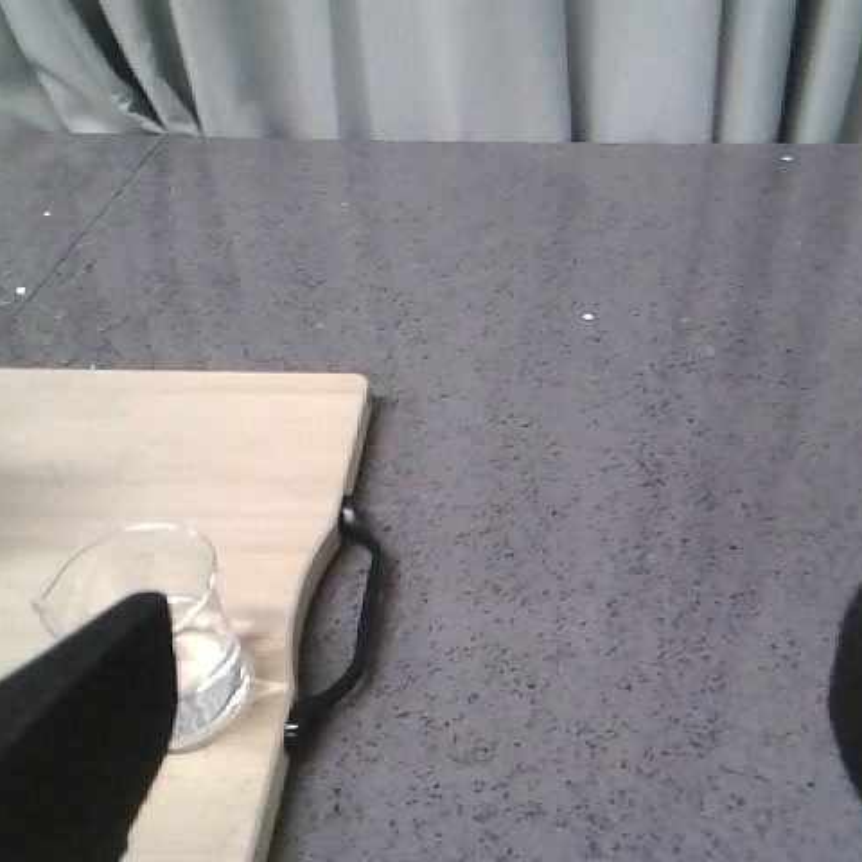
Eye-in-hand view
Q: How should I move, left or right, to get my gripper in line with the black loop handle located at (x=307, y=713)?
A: Left.
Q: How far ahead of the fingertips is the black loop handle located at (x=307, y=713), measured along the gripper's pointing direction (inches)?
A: 5.7 in.
